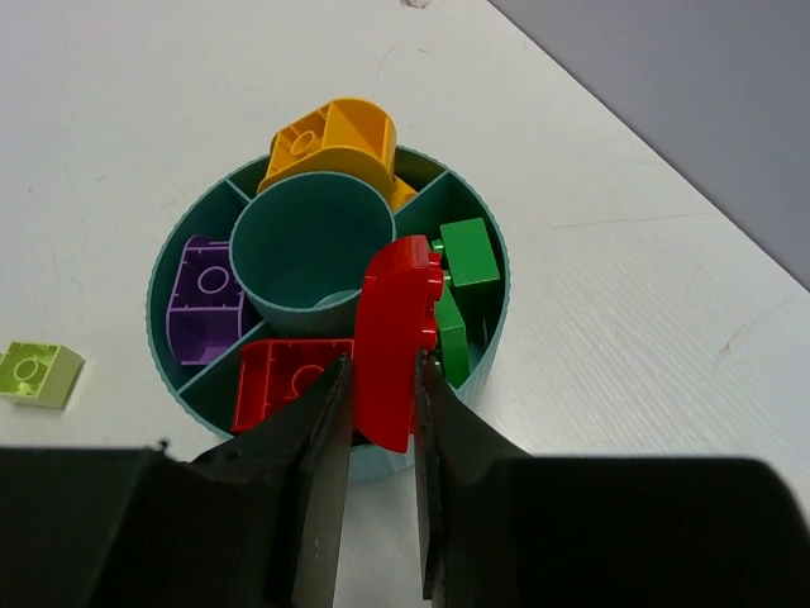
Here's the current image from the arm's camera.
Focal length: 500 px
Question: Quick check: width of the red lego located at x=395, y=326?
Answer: Maybe 2.3 cm.

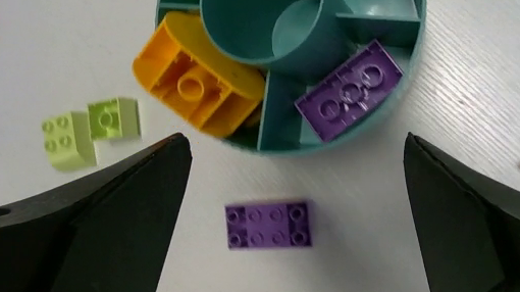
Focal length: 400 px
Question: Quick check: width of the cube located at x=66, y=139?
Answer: Maybe 3.8 cm.

